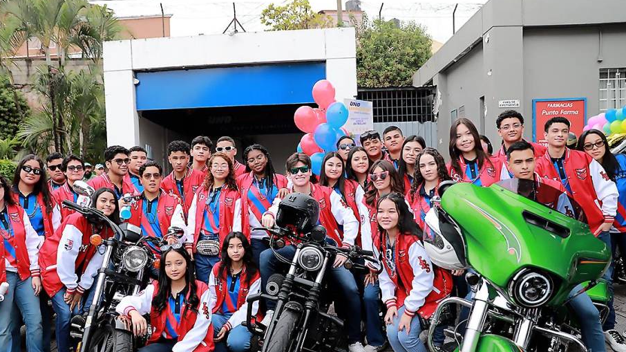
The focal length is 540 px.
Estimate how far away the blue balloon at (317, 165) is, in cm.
763.1
